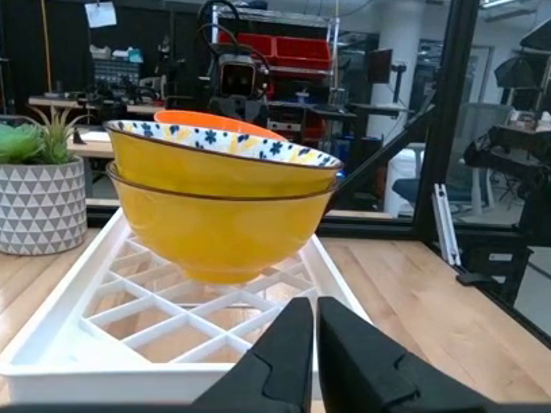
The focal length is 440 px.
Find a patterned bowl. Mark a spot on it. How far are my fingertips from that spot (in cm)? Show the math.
Where the fingertips would meet: at (316, 320), depth: about 11.0 cm
Patterned bowl: at (174, 158), depth: about 17.7 cm
Forward = object depth - fingertip depth = 17.7 - 11.0 = 6.7 cm
Right of the fingertips: about -5.1 cm
Down from the fingertips: about -5.4 cm
Distance = sqrt(forward^2 + right^2 + down^2) = sqrt(6.7^2 + (-5.1)^2 + (-5.4)^2) = 10.0 cm
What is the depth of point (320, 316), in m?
0.097
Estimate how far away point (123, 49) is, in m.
4.868
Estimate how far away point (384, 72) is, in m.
4.120
